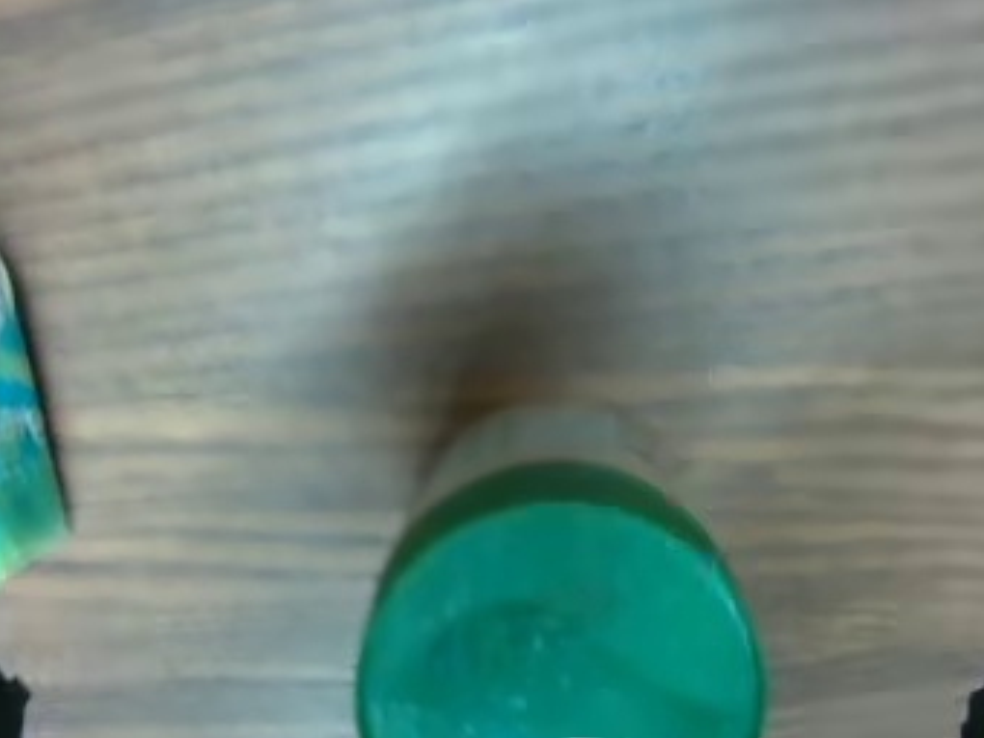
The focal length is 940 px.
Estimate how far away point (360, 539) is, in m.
0.232
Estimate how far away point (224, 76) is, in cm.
21.5
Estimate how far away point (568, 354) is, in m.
0.224
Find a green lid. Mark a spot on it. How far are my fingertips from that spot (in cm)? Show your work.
Where the fingertips would meet: pixel (516, 718), depth ≈ 9.5 cm
Green lid: pixel (562, 672), depth ≈ 13.2 cm
Ahead = object depth − fingertip depth = 13.2 − 9.5 = 3.7 cm
Right of the fingertips ≈ 0.6 cm
Down from the fingertips ≈ 0.7 cm
Straight-line distance = √(ahead² + right² + down²) = √(3.7² + 0.6² + 0.7²) = 3.8 cm
